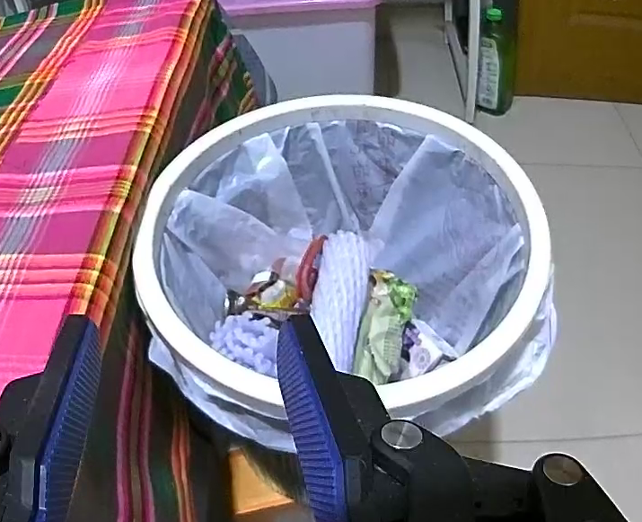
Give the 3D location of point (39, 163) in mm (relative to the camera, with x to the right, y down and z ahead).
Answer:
(-182, -62, 322)

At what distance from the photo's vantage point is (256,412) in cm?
26.2

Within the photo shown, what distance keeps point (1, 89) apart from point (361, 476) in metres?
0.47

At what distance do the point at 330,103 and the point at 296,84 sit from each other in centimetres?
74.1

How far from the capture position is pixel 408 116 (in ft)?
1.25

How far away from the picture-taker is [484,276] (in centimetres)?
35.0

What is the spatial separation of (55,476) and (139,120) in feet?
1.04

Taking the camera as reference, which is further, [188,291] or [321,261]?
[321,261]

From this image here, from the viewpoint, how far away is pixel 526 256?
301mm

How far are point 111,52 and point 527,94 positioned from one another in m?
1.07

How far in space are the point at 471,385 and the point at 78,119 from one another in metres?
0.31

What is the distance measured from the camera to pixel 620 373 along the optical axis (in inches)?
29.64

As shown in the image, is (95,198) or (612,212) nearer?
(95,198)

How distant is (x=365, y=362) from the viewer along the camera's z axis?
34.4 cm

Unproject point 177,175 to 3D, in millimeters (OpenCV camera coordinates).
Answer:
(-91, -54, 341)

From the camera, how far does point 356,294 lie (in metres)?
0.35

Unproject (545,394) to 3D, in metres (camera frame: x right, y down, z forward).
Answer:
(0.335, 0.197, 0.747)

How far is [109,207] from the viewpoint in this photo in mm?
289

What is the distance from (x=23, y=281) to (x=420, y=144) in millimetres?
276

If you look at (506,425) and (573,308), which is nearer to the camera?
(506,425)

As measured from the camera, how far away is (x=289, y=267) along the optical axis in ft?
1.39

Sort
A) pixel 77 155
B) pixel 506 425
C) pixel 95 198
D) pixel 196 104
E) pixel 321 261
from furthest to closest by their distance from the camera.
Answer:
pixel 506 425 → pixel 196 104 → pixel 321 261 → pixel 77 155 → pixel 95 198

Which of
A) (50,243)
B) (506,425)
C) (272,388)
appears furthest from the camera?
(506,425)
